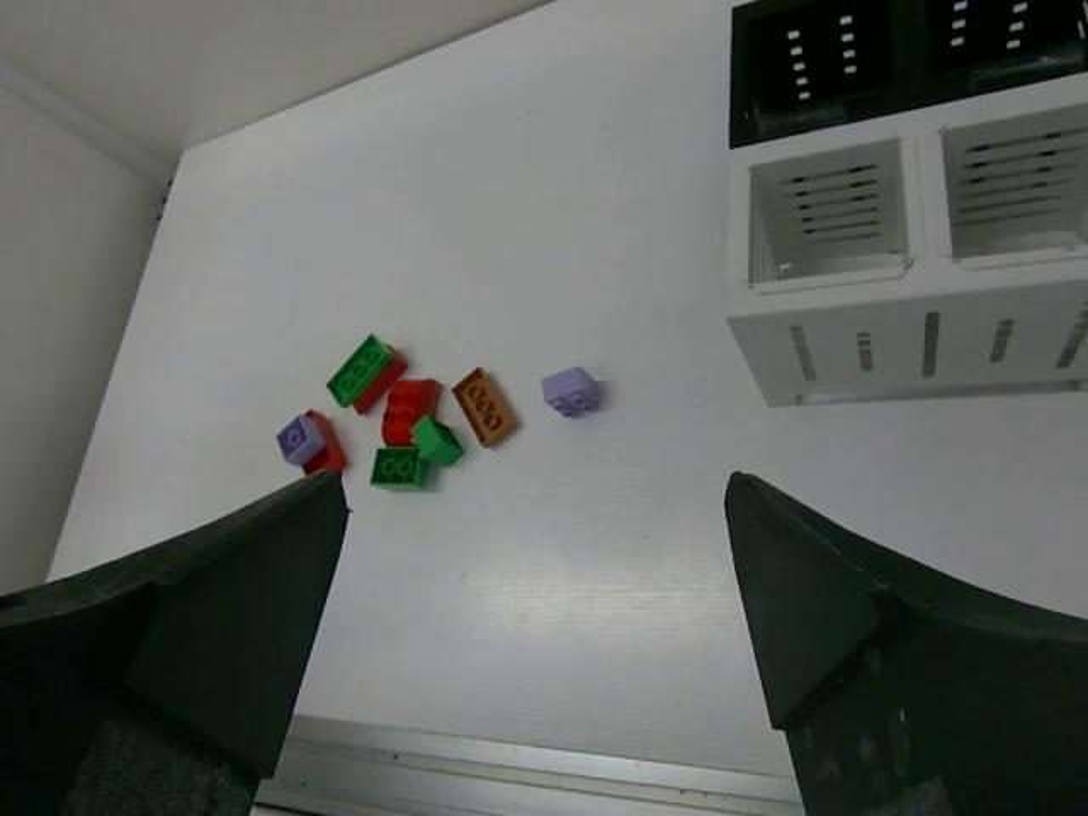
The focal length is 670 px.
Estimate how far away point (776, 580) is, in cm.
11.6
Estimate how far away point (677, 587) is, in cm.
42.9
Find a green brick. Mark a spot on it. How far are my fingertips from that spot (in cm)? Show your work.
Where the fingertips would meet: at (532, 489), depth ≈ 14.9 cm
Green brick: at (371, 356), depth ≈ 58.1 cm
Ahead = object depth - fingertip depth = 58.1 - 14.9 = 43.2 cm
Right of the fingertips ≈ -15.8 cm
Down from the fingertips ≈ -6.0 cm
Total distance = √(ahead² + right² + down²) = √(43.2² + (-15.8)² + (-6.0)²) = 46.4 cm
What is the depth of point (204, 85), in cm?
83.2
